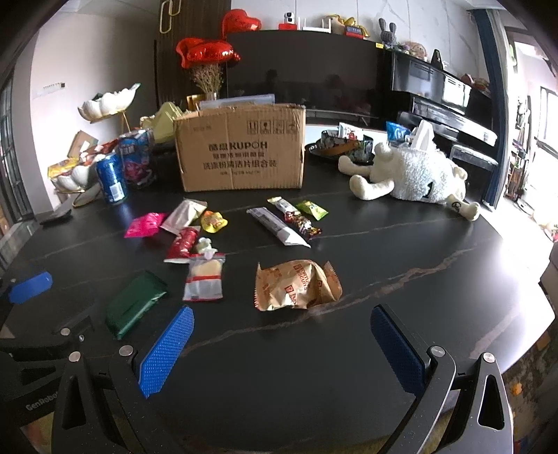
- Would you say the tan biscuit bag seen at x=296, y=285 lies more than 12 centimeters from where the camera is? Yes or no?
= yes
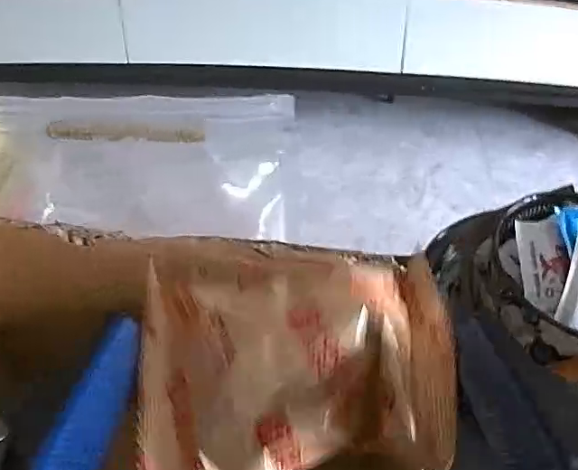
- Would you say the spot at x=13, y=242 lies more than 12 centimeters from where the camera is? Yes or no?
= yes
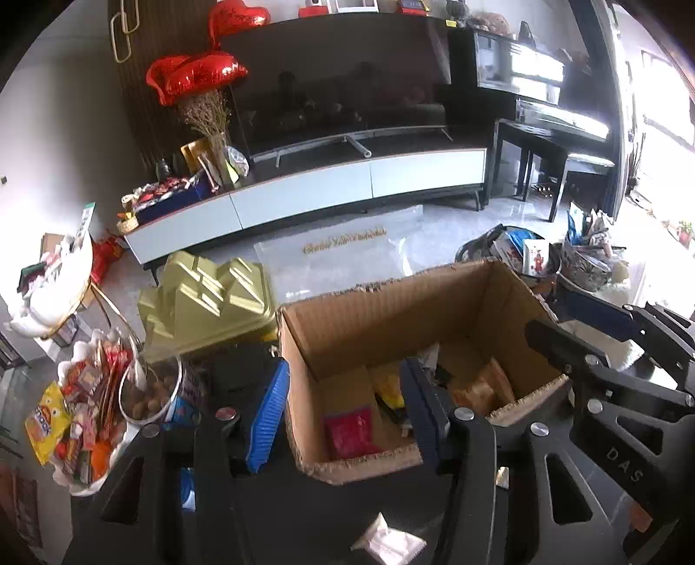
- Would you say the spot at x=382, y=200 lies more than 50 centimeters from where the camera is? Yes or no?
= yes
